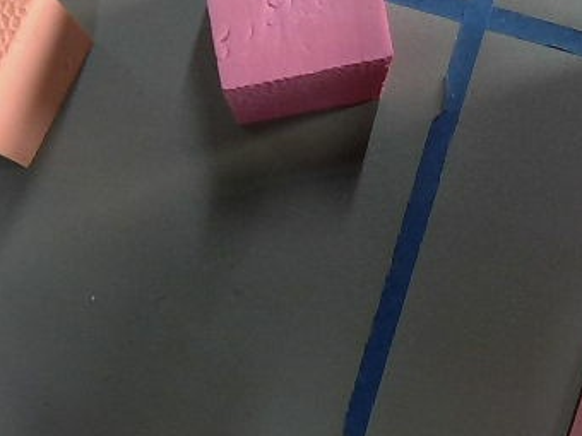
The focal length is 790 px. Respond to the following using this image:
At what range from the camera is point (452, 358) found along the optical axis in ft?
1.050

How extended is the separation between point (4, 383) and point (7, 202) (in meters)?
0.076

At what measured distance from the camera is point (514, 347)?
31.9 centimetres

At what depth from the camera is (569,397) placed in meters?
0.317

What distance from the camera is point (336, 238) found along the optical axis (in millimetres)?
326

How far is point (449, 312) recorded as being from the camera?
322mm

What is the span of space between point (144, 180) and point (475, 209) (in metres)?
0.137

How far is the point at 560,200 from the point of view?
32.4cm

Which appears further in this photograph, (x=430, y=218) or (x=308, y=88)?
(x=430, y=218)

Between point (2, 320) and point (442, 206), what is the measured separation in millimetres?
189

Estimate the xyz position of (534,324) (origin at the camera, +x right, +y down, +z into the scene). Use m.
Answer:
(0.100, 0.043, 0.320)

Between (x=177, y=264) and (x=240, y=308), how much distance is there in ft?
0.105

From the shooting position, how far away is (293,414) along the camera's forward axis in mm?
321

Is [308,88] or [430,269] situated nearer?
[308,88]

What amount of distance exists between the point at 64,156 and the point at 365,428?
0.552 feet

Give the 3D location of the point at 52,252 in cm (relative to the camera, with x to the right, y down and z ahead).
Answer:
(-9.9, 1.4, 33.1)

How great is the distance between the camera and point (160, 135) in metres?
0.333

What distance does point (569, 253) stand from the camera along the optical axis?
32.2 centimetres

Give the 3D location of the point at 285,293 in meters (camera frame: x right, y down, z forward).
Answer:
(-0.002, 0.031, 0.325)

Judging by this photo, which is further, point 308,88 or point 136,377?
point 136,377

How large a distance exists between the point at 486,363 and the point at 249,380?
98 millimetres
